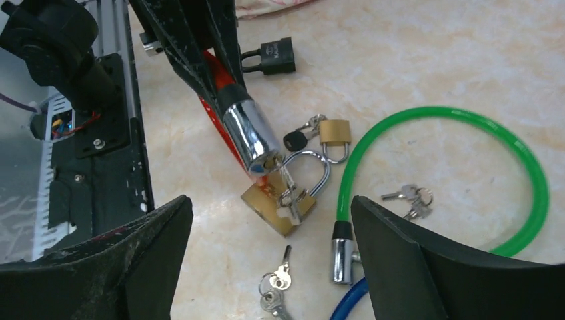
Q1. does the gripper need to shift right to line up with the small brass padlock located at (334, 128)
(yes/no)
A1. Yes.

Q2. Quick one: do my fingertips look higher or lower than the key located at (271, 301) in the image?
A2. Higher.

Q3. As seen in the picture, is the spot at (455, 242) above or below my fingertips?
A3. Below.

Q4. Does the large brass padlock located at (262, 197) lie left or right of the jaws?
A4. left

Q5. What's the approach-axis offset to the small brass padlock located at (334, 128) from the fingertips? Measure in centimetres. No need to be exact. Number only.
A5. 17

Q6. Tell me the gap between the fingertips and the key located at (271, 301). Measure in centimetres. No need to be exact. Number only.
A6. 16

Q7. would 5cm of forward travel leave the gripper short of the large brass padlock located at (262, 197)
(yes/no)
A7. Yes.

